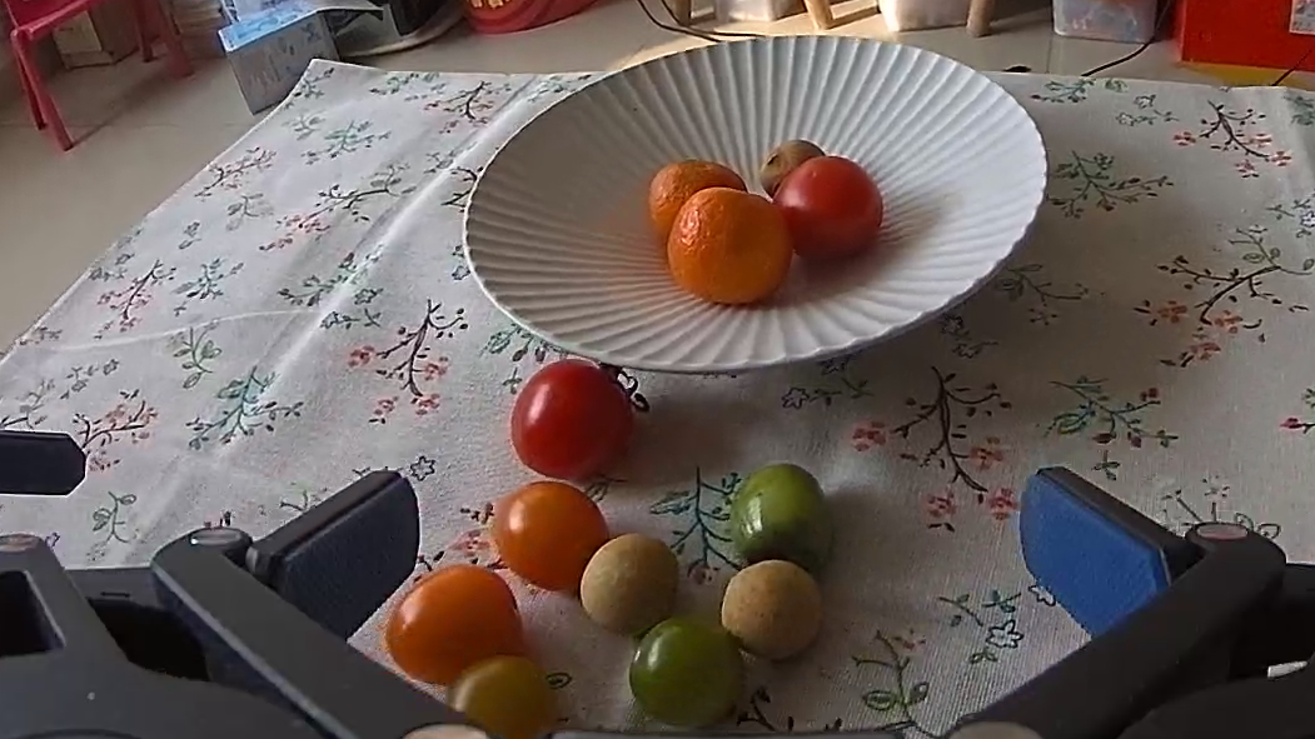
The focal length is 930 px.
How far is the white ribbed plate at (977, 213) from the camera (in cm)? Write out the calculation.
Real size ≈ 20.0 cm
Opposite edges: (462, 238), (1047, 175)
Size in the image = √((1047 − 462)² + (238 − 175)²) = 588 px
Depth = focal length × real size / size in the image = 930 × 20.0 / 588 = 31.6 cm
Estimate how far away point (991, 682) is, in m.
0.198
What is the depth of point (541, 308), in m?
0.288
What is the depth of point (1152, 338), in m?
0.279
